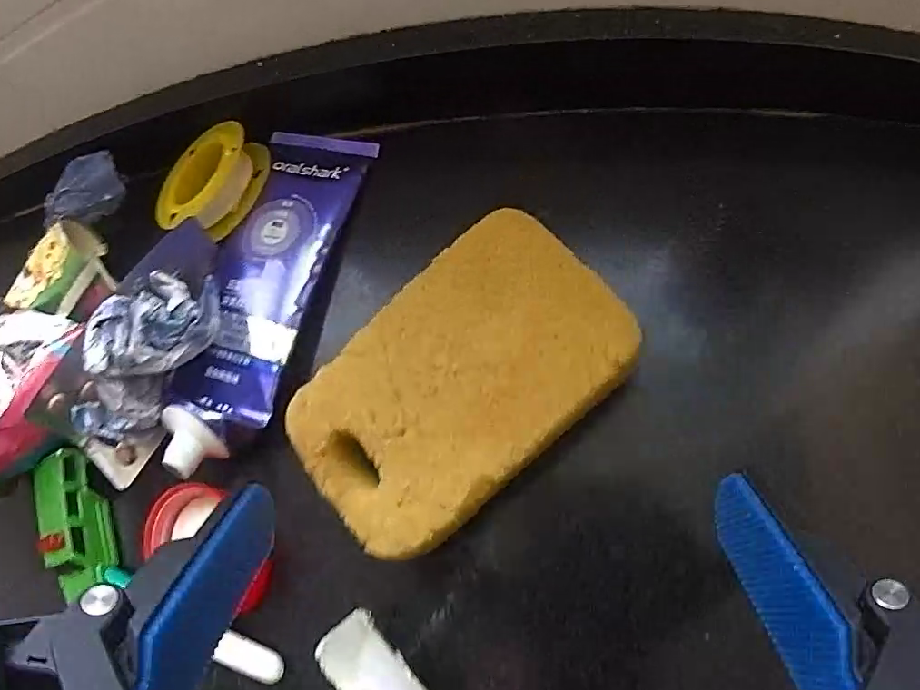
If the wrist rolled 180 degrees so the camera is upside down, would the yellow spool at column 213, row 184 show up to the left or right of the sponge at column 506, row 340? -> right
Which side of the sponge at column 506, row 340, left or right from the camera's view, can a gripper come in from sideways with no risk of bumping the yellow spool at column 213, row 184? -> right
